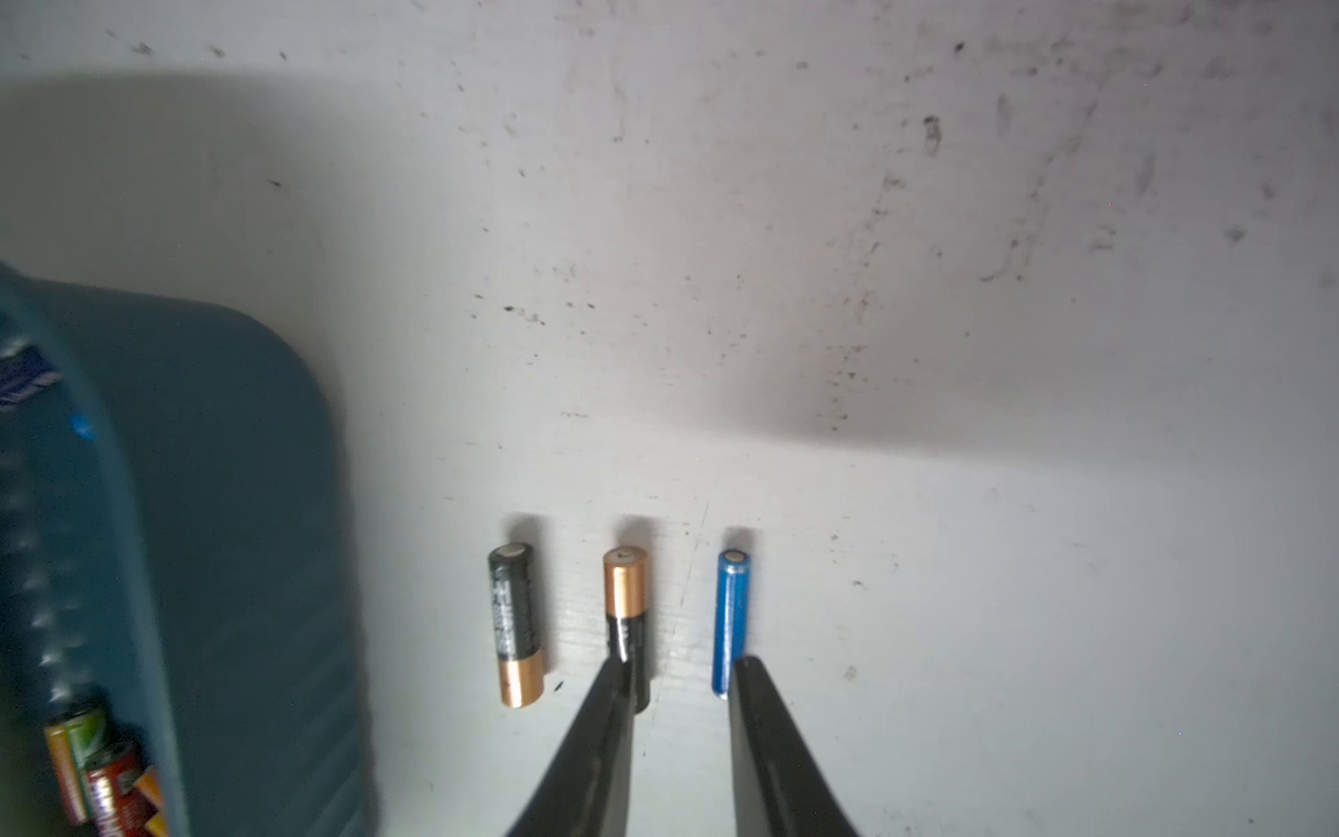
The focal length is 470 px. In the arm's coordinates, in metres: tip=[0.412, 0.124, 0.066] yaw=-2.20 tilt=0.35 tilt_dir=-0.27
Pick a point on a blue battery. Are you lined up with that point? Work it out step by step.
Blue battery: pixel (732, 565)
Spot straight below the gripper: (696, 558)
Error right in the picture ≈ 0.012 m
Error up in the picture ≈ 0.002 m
Picture right, in the arm's axes = (cos(yaw), sin(yaw)) = (cos(-2.20), sin(-2.20)) = (-0.589, -0.808)
Picture up, in the arm's axes = (-sin(yaw), cos(yaw)) = (0.808, -0.589)
Move = error right × picture right + error up × picture up = 0.012 × (-0.589, -0.808) + 0.002 × (0.808, -0.589) = (-0.005, -0.011) m
Goal = tip + move = (0.412, 0.124) + (-0.005, -0.011) = (0.407, 0.113) m
Distance to move = √((-0.005)² + (-0.011)²) = 0.012 m
Lined up (within 0.02 m)? 0.012 < 0.02, so yes
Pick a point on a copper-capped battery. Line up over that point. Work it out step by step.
Copper-capped battery: pixel (509, 559)
Spot straight below the gripper: (696, 558)
Error right in the picture ≈ -0.059 m
Error up in the picture ≈ 0.001 m
Picture right, in the arm's axes = (cos(yaw), sin(yaw)) = (cos(-2.20), sin(-2.20)) = (-0.589, -0.808)
Picture up, in the arm's axes = (-sin(yaw), cos(yaw)) = (0.808, -0.589)
Move = error right × picture right + error up × picture up = -0.059 × (-0.589, -0.808) + 0.001 × (0.808, -0.589) = (0.036, 0.047) m
Goal = tip + move = (0.412, 0.124) + (0.036, 0.047) = (0.448, 0.171) m
Distance to move = √(0.036² + 0.047²) = 0.059 m
Already lined up (within 0.02 m)? 0.059 ≥ 0.02, so no
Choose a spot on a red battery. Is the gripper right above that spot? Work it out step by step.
Red battery: pixel (114, 765)
Spot straight below the gripper: (696, 558)
Error right in the picture ≈ -0.227 m
Error up in the picture ≈ -0.091 m
Picture right, in the arm's axes = (cos(yaw), sin(yaw)) = (cos(-2.20), sin(-2.20)) = (-0.589, -0.808)
Picture up, in the arm's axes = (-sin(yaw), cos(yaw)) = (0.808, -0.589)
Move = error right × picture right + error up × picture up = -0.227 × (-0.589, -0.808) + (-0.091) × (0.808, -0.589) = (0.060, 0.237) m
Goal = tip + move = (0.412, 0.124) + (0.060, 0.237) = (0.472, 0.361) m
Distance to move = √(0.060² + 0.237²) = 0.244 m
Lined up (within 0.02 m)? 0.244 ≥ 0.02, so no
